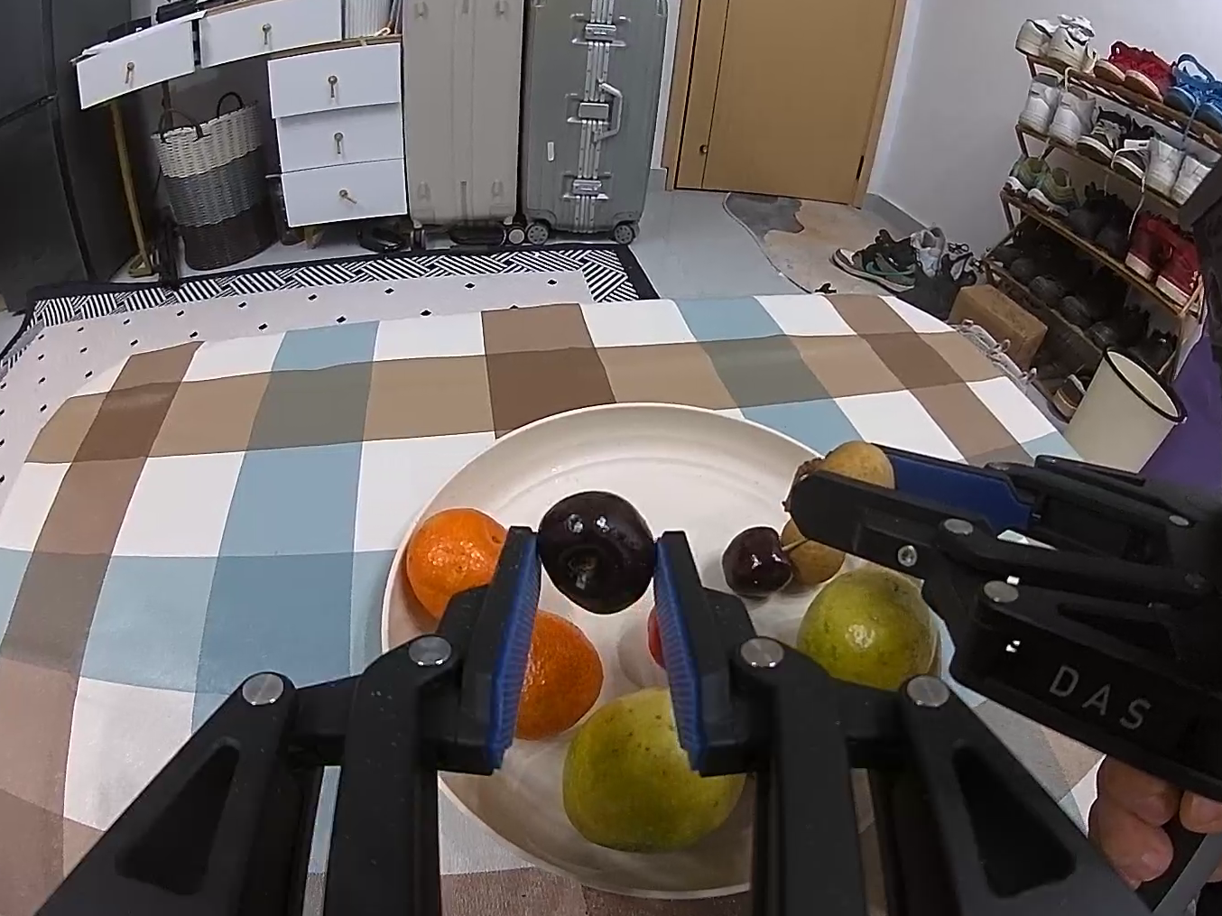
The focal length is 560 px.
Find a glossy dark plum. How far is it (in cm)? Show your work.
Position in the image: (596, 563)
Opposite edges: (549, 578), (646, 525)
Apparent size = √((646 − 549)² + (578 − 525)²) = 111 px
True size ≈ 2.6 cm
Depth = focal length × true size ÷ apparent size = 560 × 2.6 ÷ 111 = 13.1 cm
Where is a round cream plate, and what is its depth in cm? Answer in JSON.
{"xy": [522, 459], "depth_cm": 27.1}
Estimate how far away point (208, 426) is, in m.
0.30
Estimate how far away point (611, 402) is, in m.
0.34
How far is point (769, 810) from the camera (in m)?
0.05
